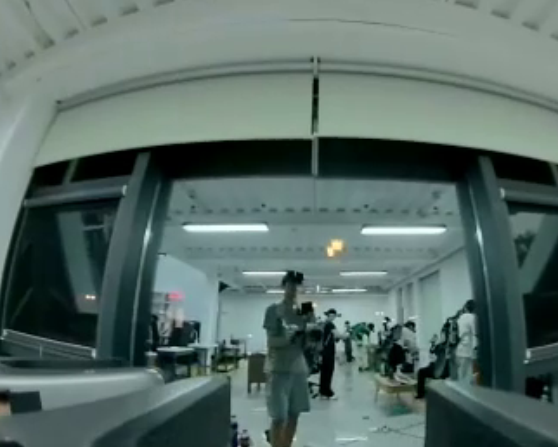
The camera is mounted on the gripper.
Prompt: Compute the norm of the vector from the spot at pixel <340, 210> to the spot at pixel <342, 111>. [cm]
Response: 253.3 cm

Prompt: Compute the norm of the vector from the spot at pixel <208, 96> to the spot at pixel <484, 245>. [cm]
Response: 152.5 cm

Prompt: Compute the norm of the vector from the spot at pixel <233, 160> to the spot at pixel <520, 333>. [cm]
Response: 163.2 cm

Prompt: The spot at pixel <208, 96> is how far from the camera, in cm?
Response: 130.2 cm

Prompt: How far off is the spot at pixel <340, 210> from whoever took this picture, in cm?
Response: 359.3 cm

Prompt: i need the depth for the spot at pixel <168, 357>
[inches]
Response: 176.1 in

